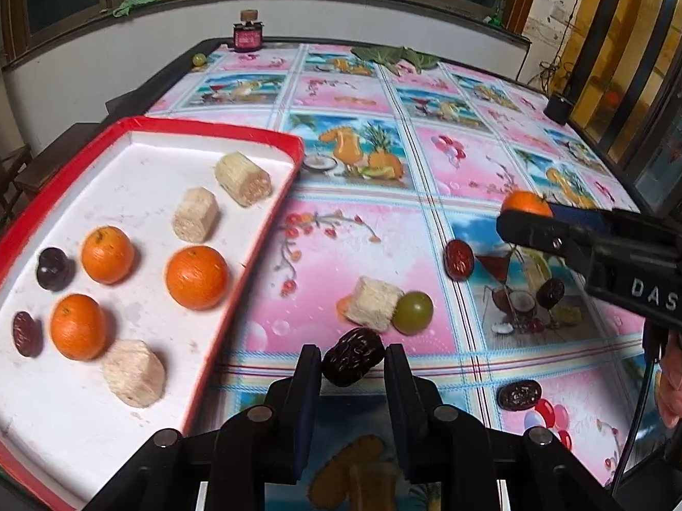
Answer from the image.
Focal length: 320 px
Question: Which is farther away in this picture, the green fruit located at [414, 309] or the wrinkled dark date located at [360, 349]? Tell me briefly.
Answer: the green fruit

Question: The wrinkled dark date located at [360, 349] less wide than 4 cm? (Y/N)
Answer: Y

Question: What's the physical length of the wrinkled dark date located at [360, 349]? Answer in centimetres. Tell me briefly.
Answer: Roughly 2.6 cm at its longest.

